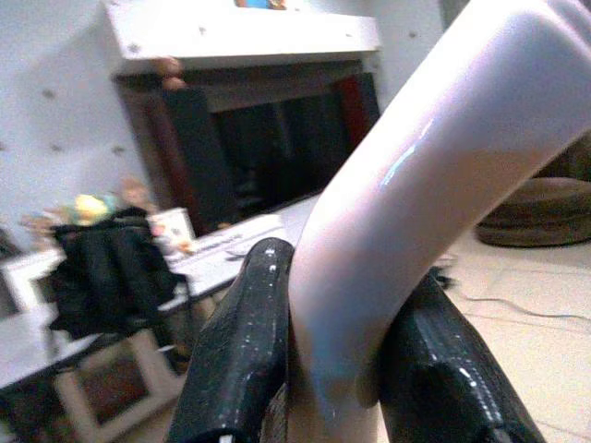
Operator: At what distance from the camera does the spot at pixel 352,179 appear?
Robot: Approximately 6.2 centimeters
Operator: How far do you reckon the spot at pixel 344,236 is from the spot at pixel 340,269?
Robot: Approximately 0.6 centimeters
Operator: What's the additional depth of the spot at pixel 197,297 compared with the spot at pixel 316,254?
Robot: Approximately 90.2 centimeters
